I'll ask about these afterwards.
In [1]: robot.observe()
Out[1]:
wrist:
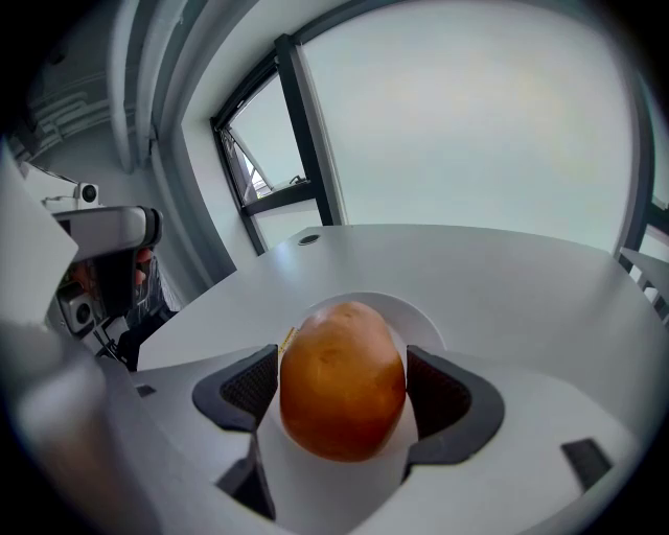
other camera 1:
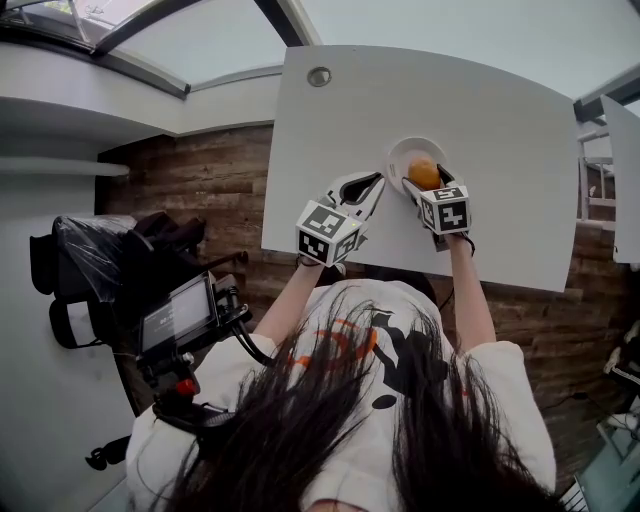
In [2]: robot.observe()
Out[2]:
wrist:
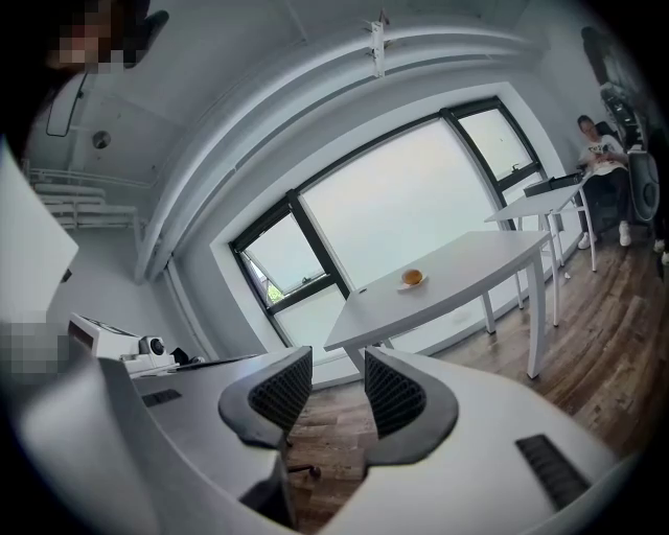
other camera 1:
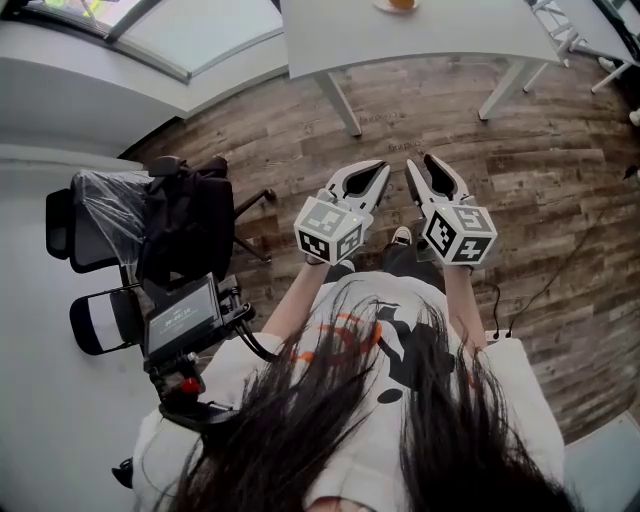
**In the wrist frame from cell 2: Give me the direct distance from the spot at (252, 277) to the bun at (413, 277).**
The Euclidean distance from the spot at (252, 277) to the bun at (413, 277) measures 1.620 m.

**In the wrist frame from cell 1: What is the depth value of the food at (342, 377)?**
Measured from the camera, the food at (342, 377) is 0.067 m away.

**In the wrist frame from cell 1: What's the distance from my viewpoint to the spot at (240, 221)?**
The camera is separated from the spot at (240, 221) by 1.284 m.

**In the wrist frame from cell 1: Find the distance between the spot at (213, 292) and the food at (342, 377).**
The distance separating the spot at (213, 292) and the food at (342, 377) is roughly 0.367 m.

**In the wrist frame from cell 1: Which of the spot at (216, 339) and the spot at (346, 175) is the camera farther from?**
From the camera's viewpoint, the farther of the spot at (216, 339) and the spot at (346, 175) is the spot at (346, 175).

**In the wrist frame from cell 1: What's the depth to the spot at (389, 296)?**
The image puts the spot at (389, 296) at a depth of 0.171 m.

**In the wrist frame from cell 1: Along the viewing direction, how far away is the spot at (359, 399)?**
The spot at (359, 399) appears at a camera distance of 0.062 m.

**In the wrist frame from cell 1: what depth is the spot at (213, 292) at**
The camera sees the spot at (213, 292) at a depth of 0.305 m.

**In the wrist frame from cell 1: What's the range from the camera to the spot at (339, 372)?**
The camera sees the spot at (339, 372) at a depth of 0.069 m.

